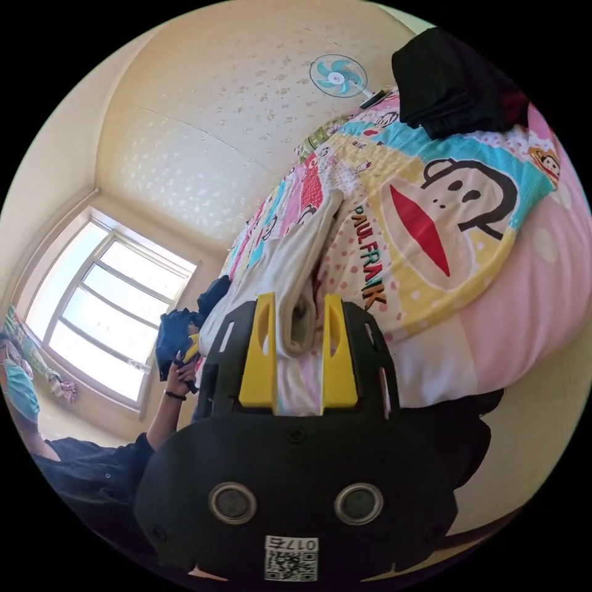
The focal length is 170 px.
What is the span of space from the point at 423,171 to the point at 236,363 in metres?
0.335

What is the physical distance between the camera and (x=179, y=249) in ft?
6.239

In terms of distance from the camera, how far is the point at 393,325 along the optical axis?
0.133m

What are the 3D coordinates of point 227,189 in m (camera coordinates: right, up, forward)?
(-0.723, 1.194, 1.517)

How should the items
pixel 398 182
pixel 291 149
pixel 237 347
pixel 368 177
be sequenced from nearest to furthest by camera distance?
pixel 237 347 < pixel 398 182 < pixel 368 177 < pixel 291 149

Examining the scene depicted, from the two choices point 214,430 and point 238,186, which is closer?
point 214,430

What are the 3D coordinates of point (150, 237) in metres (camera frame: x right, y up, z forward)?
(-1.877, 0.847, 1.672)

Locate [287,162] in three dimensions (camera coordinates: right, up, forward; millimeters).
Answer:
(-78, 1291, 1285)

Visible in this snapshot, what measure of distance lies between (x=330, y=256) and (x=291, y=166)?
63.75 inches

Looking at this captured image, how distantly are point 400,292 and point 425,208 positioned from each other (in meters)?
0.116

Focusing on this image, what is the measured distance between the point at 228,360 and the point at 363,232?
225mm

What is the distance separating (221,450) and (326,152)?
114.9 centimetres

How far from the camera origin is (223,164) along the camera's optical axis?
1.293 metres

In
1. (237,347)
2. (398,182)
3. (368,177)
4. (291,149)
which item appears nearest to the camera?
(237,347)

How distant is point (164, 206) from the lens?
159.3 centimetres

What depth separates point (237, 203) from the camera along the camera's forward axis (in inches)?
64.99

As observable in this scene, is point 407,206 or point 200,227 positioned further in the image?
point 200,227

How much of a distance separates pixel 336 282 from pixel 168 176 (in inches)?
90.44

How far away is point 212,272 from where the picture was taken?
210.6cm

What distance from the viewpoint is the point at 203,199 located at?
1.586 m

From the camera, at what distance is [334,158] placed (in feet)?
1.723

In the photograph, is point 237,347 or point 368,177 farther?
point 368,177

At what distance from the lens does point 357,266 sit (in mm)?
195
